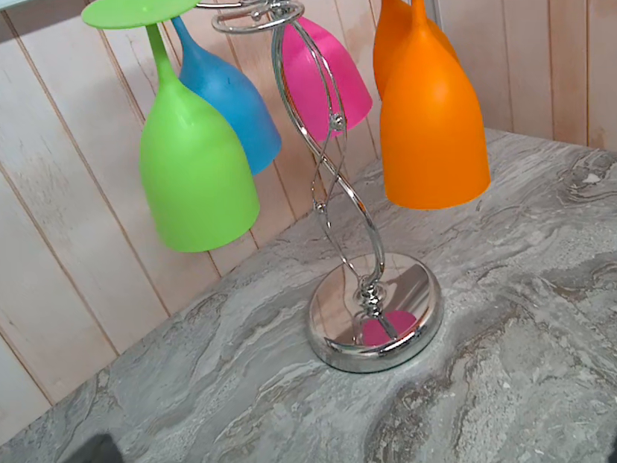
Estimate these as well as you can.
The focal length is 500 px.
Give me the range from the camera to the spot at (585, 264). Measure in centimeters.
Approximately 50.1 centimetres.

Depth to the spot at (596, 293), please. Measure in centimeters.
Approximately 47.0 centimetres.

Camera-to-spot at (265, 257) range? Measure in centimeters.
Approximately 68.7 centimetres.

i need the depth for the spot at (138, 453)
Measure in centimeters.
Approximately 50.8 centimetres.

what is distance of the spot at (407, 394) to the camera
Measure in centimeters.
Approximately 45.7 centimetres.

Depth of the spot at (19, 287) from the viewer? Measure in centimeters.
Approximately 57.2 centimetres.

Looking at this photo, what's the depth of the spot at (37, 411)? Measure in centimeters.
Approximately 61.6 centimetres.

